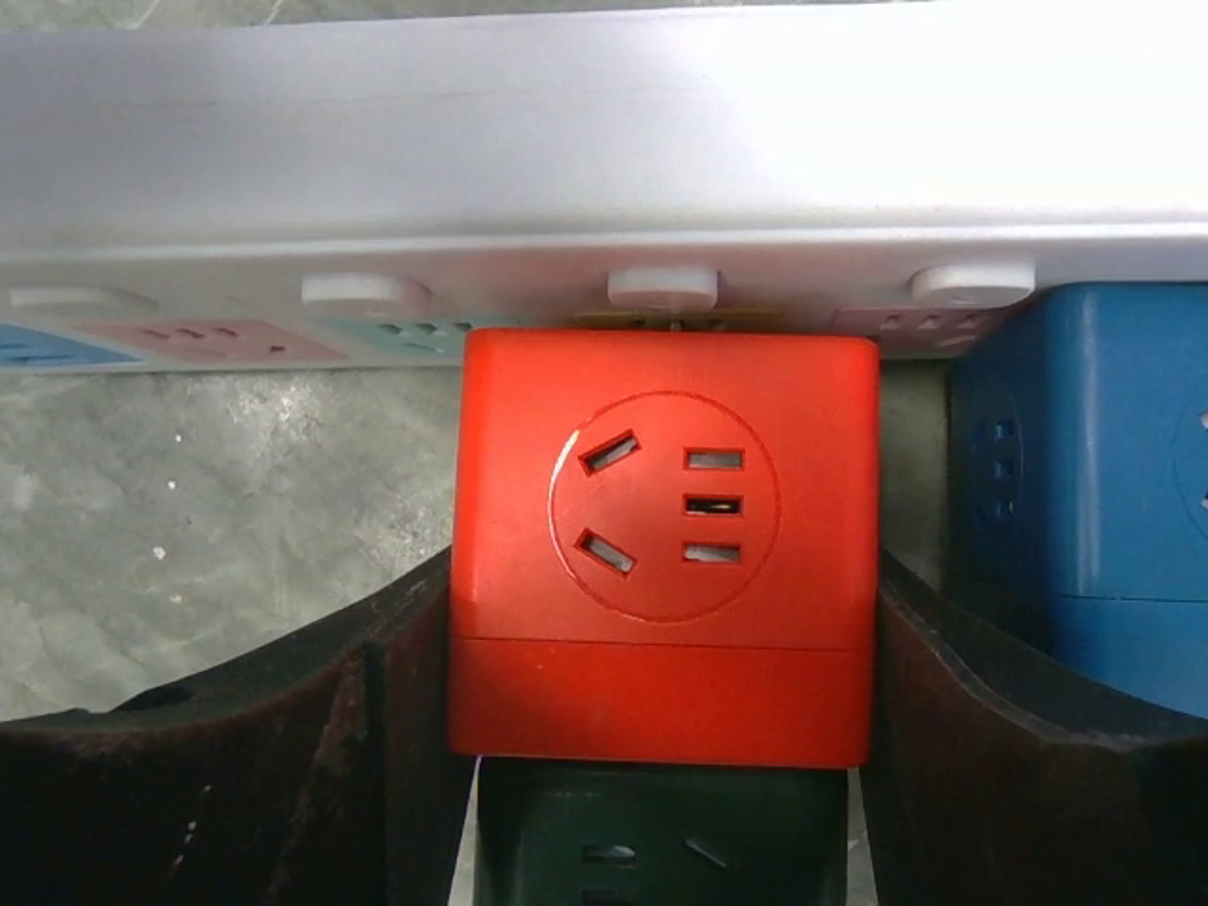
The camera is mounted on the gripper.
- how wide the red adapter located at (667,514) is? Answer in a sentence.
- A grasp on the red adapter located at (667,514) requires a jaw opening of about 5.7cm.
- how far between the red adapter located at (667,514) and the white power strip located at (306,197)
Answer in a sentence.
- Measured in 3D, the distance from the red adapter located at (667,514) to the white power strip located at (306,197) is 5.9cm.
